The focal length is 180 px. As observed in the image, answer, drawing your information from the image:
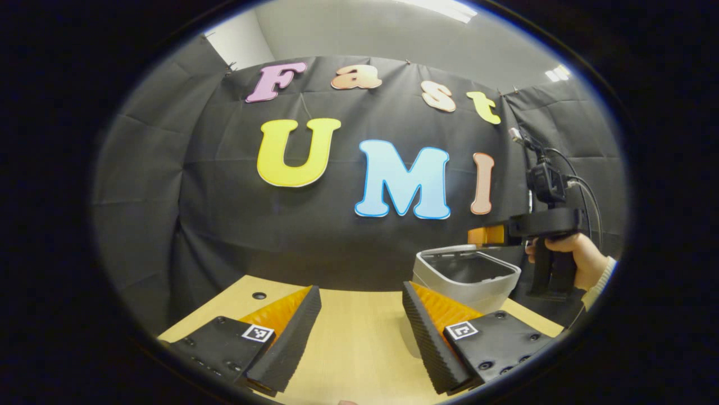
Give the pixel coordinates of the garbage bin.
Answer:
[469,275]

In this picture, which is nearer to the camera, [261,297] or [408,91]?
[261,297]

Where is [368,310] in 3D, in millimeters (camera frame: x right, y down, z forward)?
(45, 455, 596)

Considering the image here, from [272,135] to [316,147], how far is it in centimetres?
22.6

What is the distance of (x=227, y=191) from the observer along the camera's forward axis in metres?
0.688

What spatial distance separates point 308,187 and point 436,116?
0.755 metres

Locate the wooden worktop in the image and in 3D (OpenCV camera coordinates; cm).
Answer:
[348,337], at (-2.7, 45.7, 42.1)

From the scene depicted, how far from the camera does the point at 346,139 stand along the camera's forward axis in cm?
71.7

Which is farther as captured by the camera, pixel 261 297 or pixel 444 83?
pixel 444 83

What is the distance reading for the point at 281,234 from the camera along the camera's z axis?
0.707 metres

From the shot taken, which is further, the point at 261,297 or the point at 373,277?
the point at 373,277

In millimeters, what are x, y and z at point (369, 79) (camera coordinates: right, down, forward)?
(68, -787, 740)

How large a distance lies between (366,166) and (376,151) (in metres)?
0.082

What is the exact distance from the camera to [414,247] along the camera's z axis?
2.449ft

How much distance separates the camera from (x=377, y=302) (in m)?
0.668

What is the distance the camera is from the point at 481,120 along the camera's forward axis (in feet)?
2.622

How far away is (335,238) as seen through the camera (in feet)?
2.370

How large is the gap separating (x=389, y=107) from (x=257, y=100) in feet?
2.325

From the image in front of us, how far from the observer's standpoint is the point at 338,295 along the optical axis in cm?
71.6
